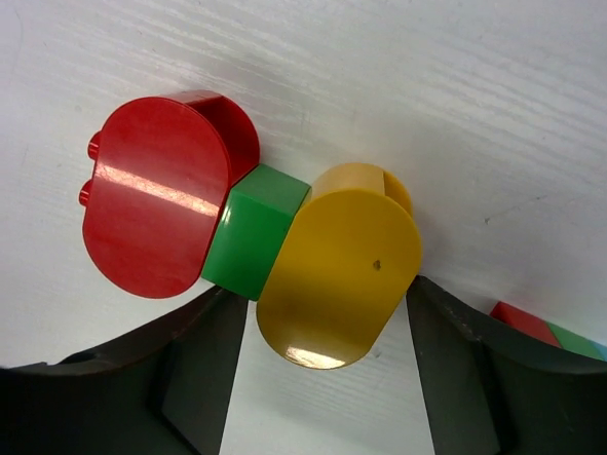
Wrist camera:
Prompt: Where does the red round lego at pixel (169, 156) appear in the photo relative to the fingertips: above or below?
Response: above

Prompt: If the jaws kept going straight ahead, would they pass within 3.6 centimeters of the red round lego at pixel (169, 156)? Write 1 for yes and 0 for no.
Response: 0

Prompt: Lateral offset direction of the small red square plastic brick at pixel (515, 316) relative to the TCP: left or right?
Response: right

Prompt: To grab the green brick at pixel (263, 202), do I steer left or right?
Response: left

